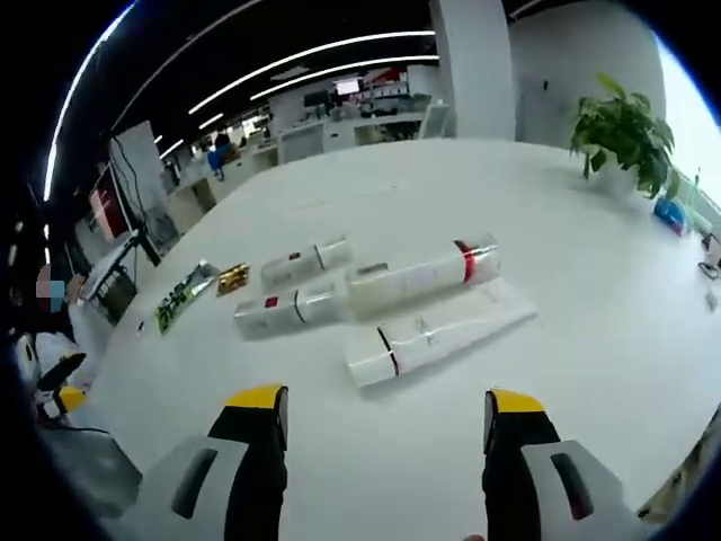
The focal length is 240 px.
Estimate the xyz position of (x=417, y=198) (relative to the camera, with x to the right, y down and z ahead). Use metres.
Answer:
(0.081, -0.158, 0.427)

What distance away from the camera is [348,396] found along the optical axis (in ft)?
0.602

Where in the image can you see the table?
(586, 293)

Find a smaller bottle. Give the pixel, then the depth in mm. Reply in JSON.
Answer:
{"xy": [287, 312], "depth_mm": 233}

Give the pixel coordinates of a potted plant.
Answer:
(621, 132)

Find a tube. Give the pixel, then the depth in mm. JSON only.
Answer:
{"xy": [434, 334], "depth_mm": 182}

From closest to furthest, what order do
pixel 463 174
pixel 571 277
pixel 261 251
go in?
pixel 571 277
pixel 261 251
pixel 463 174

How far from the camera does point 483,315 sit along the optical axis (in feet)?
0.641

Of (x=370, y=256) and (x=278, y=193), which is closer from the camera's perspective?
(x=370, y=256)

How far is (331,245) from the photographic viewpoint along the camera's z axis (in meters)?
0.301

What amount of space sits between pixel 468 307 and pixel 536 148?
0.984 metres

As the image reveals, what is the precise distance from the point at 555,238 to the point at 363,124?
242.8cm

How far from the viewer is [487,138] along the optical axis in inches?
84.01

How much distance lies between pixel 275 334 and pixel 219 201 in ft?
10.496

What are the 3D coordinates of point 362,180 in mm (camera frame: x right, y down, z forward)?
(-31, -252, 555)

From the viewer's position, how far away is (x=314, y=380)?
19.9 cm

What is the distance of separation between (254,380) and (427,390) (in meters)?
0.168

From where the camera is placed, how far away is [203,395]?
0.194 meters

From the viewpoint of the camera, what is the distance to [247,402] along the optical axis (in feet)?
0.258

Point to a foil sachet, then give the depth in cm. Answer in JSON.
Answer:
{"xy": [233, 277], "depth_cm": 34.3}

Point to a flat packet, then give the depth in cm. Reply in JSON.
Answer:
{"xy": [180, 300], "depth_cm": 32.8}

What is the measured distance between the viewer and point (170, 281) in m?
0.403

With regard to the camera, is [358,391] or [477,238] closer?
[358,391]
